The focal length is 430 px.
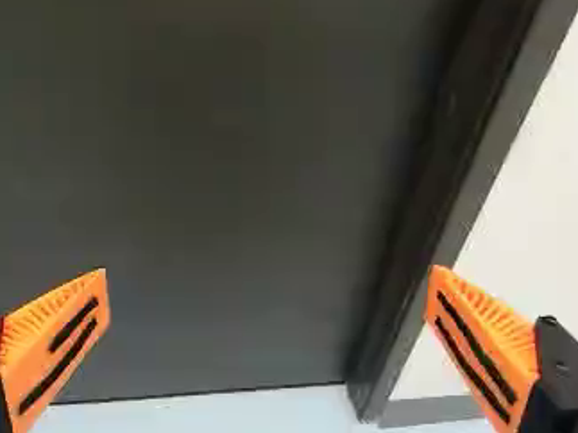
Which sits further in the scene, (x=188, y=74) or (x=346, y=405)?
(x=346, y=405)

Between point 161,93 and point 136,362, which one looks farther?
point 136,362

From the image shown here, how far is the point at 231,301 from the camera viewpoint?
741 mm

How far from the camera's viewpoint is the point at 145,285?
682mm

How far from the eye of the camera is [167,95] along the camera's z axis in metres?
0.46

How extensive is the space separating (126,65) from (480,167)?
1.301 feet

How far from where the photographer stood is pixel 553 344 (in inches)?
5.32

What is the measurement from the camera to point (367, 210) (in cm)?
62.7

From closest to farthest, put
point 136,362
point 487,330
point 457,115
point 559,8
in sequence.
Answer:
point 487,330 → point 559,8 → point 457,115 → point 136,362

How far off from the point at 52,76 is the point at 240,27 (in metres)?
0.21

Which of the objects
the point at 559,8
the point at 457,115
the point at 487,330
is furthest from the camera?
the point at 457,115

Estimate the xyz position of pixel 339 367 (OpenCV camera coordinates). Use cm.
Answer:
(10.4, 32.5, 95.9)

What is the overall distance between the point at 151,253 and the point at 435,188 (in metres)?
0.41

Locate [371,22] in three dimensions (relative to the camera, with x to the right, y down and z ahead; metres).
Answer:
(0.084, -0.201, 0.433)

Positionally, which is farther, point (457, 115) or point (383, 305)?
point (383, 305)

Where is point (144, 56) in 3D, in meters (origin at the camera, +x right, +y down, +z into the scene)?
(-0.152, -0.167, 0.422)

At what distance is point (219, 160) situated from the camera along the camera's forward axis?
1.734 feet

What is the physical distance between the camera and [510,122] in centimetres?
43.8

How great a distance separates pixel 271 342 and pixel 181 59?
593mm

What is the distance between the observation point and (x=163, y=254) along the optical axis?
0.64m

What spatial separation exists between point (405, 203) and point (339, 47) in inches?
10.37

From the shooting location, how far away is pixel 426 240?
1.935ft

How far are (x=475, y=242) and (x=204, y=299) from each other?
43.3 cm
